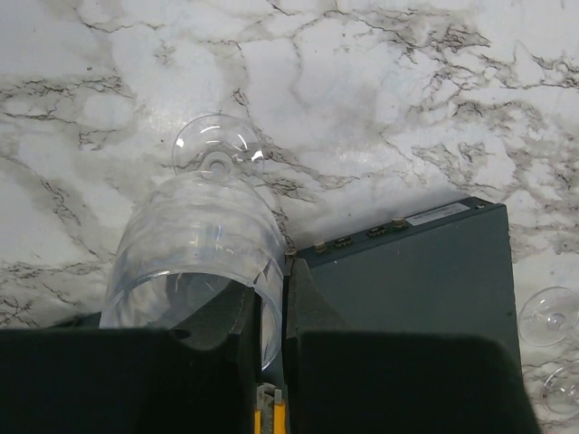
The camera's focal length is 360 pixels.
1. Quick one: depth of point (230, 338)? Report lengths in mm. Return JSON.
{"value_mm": 67}
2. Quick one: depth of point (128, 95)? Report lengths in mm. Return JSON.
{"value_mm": 261}
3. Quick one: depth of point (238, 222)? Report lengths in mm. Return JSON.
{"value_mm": 143}
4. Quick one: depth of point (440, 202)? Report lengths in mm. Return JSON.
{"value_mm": 314}
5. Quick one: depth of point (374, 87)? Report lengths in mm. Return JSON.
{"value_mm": 280}
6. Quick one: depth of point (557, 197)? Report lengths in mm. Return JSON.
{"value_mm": 327}
